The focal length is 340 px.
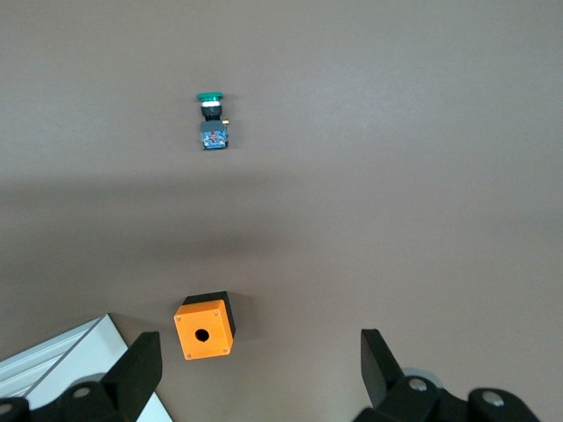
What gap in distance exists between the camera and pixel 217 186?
53.1 centimetres

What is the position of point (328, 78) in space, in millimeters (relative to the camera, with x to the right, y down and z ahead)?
(65, -193, 491)

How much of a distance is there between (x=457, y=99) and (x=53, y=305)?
0.736 meters

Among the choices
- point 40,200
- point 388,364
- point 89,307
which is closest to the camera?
point 388,364

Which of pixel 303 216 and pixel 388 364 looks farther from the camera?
pixel 303 216

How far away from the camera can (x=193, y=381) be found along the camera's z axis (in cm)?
61.5

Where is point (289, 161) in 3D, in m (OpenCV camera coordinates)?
(0.010, -0.078, 0.520)

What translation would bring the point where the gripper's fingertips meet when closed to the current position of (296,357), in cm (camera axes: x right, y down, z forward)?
(3.4, 19.6, 43.4)

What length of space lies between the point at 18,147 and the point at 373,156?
1.794 ft

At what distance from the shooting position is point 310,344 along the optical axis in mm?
591

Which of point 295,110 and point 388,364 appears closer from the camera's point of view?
point 388,364

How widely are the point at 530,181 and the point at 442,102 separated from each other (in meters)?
0.187

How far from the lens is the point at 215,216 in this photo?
0.542m

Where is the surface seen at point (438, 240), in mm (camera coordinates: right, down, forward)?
(248, 45, 542)

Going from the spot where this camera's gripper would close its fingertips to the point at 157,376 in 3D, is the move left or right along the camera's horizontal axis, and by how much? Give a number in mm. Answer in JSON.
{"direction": "left", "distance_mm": 43}

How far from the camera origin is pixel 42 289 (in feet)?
1.896

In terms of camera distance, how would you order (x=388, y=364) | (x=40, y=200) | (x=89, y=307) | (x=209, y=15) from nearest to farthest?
1. (x=388, y=364)
2. (x=209, y=15)
3. (x=40, y=200)
4. (x=89, y=307)

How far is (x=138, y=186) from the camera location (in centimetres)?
53.4

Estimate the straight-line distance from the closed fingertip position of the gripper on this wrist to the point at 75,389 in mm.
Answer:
80

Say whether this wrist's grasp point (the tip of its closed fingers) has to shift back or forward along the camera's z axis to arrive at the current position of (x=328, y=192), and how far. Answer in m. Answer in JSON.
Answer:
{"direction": "forward", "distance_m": 0.365}

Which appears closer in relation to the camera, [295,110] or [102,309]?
[295,110]

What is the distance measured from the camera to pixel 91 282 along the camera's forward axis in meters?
0.573

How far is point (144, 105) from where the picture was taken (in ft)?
1.660

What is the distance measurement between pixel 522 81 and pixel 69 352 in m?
0.750

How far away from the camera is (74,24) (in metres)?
0.481

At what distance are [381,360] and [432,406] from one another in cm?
2.7

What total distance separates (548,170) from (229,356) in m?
0.599
